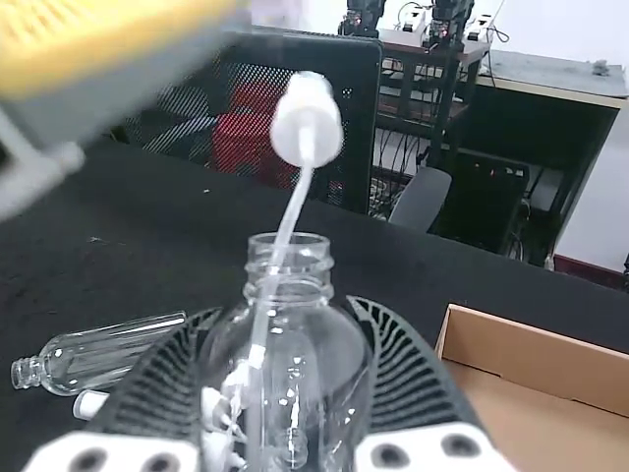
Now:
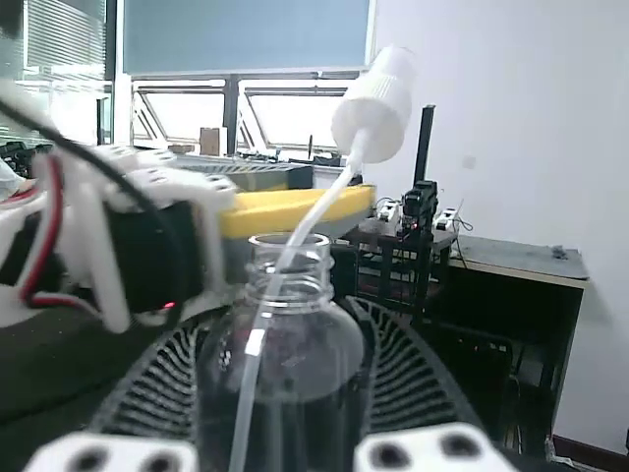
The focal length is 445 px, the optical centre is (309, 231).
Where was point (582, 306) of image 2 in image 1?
[614, 127]
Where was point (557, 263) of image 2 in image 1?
[597, 80]
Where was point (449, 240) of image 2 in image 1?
[480, 52]
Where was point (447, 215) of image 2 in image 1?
[481, 23]
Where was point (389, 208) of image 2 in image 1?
[415, 16]
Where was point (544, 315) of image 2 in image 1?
[570, 138]
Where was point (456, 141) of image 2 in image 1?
out of view
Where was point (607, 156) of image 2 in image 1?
out of view
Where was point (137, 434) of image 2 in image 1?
on the gripper
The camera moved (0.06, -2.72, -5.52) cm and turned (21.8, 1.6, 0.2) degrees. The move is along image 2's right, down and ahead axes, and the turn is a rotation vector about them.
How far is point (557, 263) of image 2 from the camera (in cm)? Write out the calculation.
Same point in image 1: (597, 80)
Lens distortion: small
Corrected for the turn = (597, 80) rotated by (-21.8, -1.6, -0.2) degrees = (565, 255)
Shift in x = 565 - 557 = 8 px, too small to triangulate
Depth by eye ≈ 164.8 cm
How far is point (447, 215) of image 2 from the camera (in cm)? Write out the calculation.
Same point in image 1: (481, 23)
Lens distortion: small
Corrected for the turn = (481, 23) rotated by (-21.8, -1.6, -0.2) degrees = (451, 206)
Shift in y = 206 - 215 = -9 px, too small to triangulate
Depth by eye ≈ 190.8 cm
